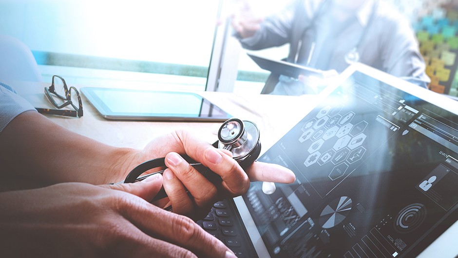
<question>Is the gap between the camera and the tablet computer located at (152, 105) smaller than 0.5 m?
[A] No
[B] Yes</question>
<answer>[A]</answer>
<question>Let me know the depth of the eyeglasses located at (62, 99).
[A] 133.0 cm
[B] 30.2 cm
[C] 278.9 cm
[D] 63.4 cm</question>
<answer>[D]</answer>
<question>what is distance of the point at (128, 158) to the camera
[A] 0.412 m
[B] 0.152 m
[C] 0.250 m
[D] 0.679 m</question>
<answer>[D]</answer>
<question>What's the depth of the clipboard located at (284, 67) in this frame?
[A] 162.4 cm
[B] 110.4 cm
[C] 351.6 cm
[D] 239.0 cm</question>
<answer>[B]</answer>
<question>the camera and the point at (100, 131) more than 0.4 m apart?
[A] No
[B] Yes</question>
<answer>[B]</answer>
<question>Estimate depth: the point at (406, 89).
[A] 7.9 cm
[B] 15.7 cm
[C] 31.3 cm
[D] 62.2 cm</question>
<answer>[D]</answer>
